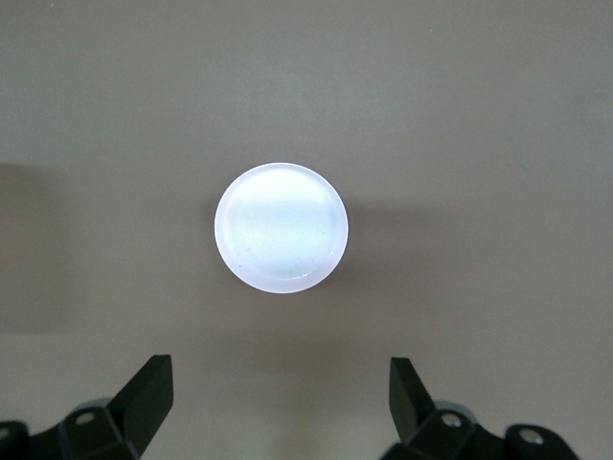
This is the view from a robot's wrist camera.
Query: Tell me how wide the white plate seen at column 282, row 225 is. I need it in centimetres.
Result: 18.5 cm
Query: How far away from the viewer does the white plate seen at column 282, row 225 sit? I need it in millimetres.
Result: 527 mm
